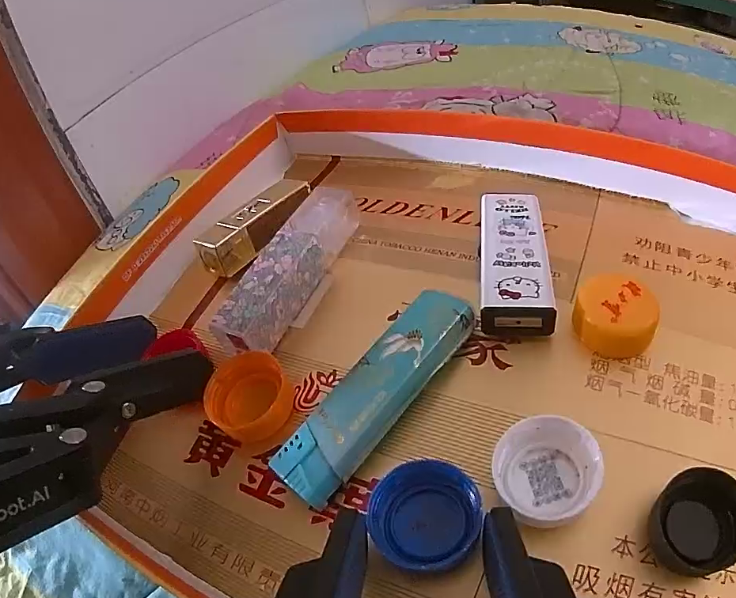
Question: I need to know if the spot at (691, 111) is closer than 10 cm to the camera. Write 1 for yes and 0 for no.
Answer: 0

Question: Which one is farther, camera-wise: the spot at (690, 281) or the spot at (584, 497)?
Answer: the spot at (690, 281)

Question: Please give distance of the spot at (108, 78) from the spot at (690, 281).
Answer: about 37.8 cm

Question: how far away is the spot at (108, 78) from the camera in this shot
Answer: about 29.5 cm

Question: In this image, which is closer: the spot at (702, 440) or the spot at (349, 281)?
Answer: the spot at (702, 440)

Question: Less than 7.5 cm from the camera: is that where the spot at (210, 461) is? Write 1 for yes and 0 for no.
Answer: 0

